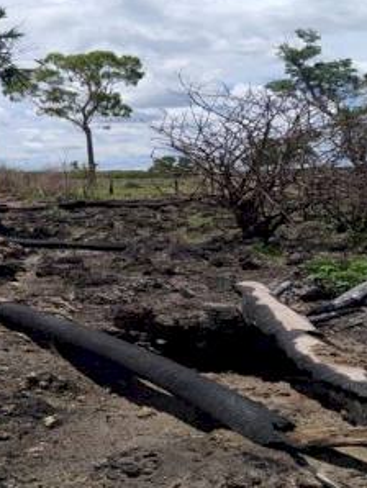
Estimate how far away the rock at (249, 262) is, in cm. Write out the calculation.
Edges: (239, 262), (260, 262)
True size ≈ 25.4 cm
Apparent size = 260 - 239 = 21 px
Focal length ≈ 960 px
Distance from the camera = focal length × true size / apparent size = 960 × 25.4 / 21 = 1161.1 cm
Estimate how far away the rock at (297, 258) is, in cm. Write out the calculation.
Edges: (286, 260), (308, 255)
True size ≈ 27.2 cm
Apparent size = √((308 - 286)² + (260 - 255)²) = 23 px
Distance from the camera = focal length × true size / apparent size = 960 × 27.2 / 23 = 1135.3 cm
